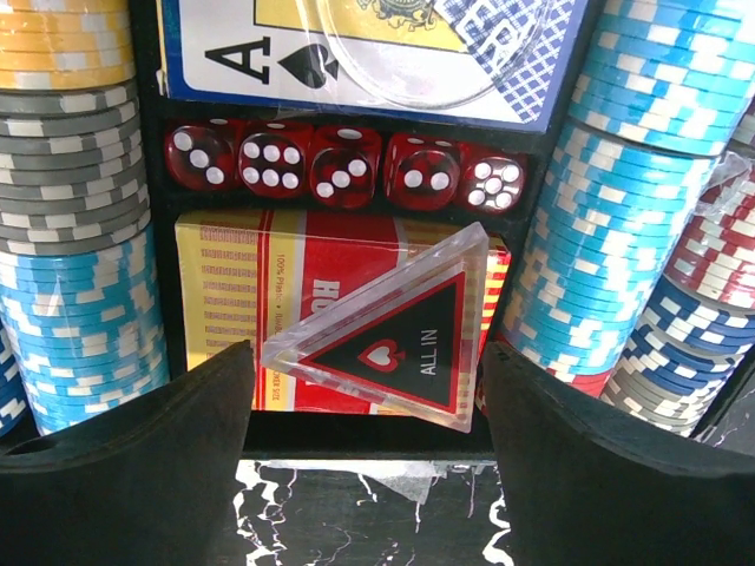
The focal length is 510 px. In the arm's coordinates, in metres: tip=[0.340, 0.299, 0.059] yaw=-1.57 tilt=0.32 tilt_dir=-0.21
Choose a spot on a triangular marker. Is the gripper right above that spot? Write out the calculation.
Triangular marker: pixel (388, 347)
Where the gripper would land: (346, 348)
Error right in the image ≈ 0.012 m
Error up in the image ≈ 0.002 m
Image right, in the arm's axes = (cos(yaw), sin(yaw)) = (cos(-1.57), sin(-1.57)) = (0.001, -1.000)
Image up, in the arm's axes = (-sin(yaw), cos(yaw)) = (1.000, 0.001)
Move = error right * image right + error up * image up = 0.012 * (0.001, -1.000) + 0.002 * (1.000, 0.001) = (0.002, -0.012) m
New position = tip + move = (0.340, 0.299) + (0.002, -0.012) = (0.342, 0.287) m
Length of the move = sqrt(0.002^2 + (-0.012)^2) = 0.012 m
Lined up (within 0.02 m)? 0.012 < 0.02, so yes
